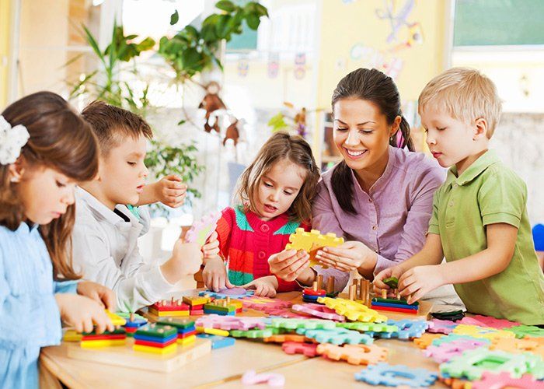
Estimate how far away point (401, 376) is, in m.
1.156
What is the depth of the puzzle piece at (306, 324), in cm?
140.4
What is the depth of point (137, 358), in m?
1.183
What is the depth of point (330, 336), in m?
1.349
